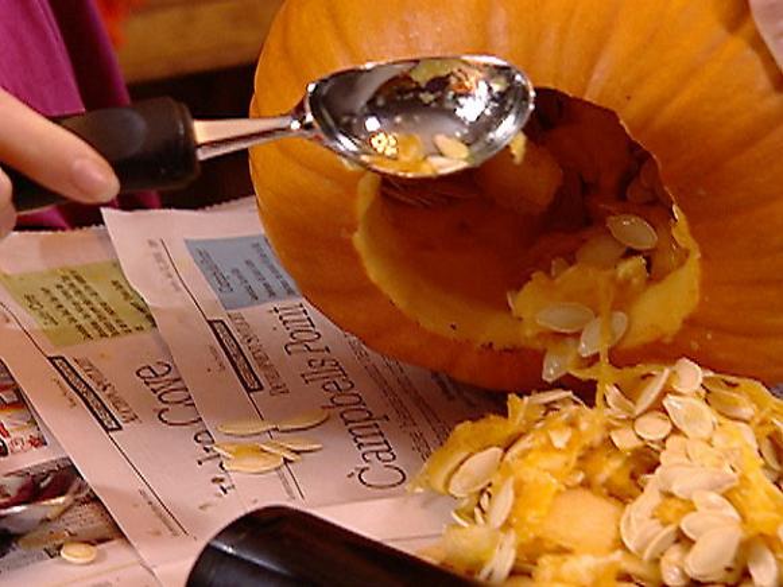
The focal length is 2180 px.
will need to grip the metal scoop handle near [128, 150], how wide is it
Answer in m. 0.025
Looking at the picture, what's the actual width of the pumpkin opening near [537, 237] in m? 0.116
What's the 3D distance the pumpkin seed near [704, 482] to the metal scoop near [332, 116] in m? 0.164
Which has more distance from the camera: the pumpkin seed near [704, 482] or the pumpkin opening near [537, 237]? pumpkin opening
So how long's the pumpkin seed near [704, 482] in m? 0.021
